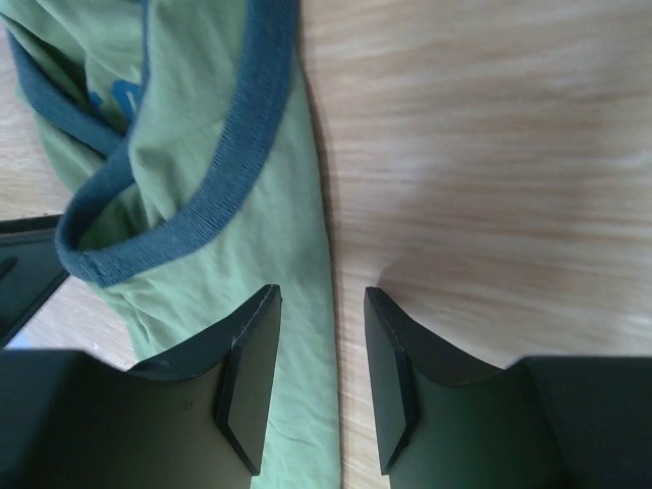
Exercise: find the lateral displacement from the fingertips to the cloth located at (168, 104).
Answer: 4.7 centimeters left
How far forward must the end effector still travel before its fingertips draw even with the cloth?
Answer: 3.1 centimeters
